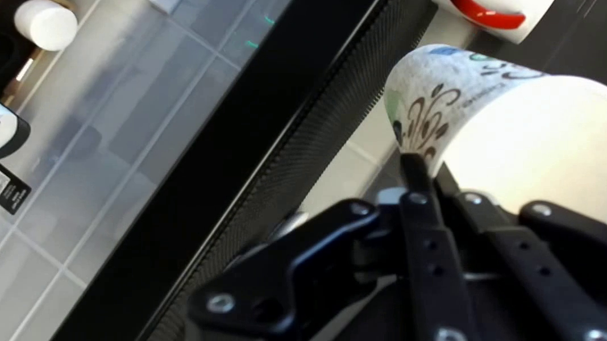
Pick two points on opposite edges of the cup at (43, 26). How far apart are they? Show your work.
Physical size ≈ 6.4 cm
Edges: (34, 43), (56, 3)
Apparent size = √((56 - 34)² + (43 - 3)²) = 46 px
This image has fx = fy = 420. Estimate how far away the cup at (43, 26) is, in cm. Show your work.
Depth = focal length × physical size / apparent size = 420 × 6.4 / 46 = 58.4 cm
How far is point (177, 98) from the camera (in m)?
0.643
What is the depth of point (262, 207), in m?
0.328
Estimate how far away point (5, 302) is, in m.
0.655
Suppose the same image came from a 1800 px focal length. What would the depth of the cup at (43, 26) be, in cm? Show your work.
Depth = focal length × physical size / apparent size = 1800 × 6.4 / 46 = 250.4 cm
